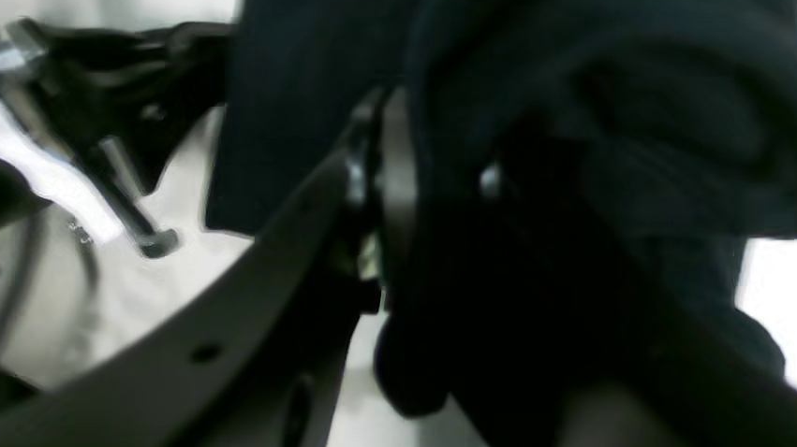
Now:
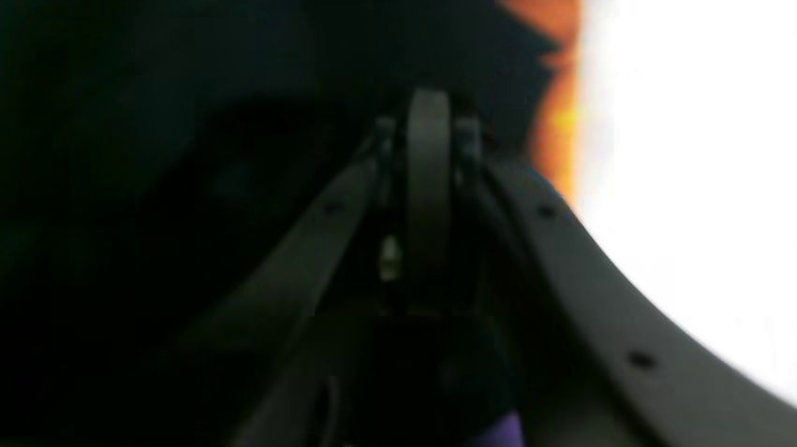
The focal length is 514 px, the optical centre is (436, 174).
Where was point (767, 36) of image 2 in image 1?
out of view
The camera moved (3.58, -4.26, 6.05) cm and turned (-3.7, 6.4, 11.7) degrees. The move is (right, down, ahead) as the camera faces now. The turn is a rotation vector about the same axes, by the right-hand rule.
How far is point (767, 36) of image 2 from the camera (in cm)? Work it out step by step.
Match in image 1: out of view, so can't triangulate
Estimated depth: about 15.3 cm
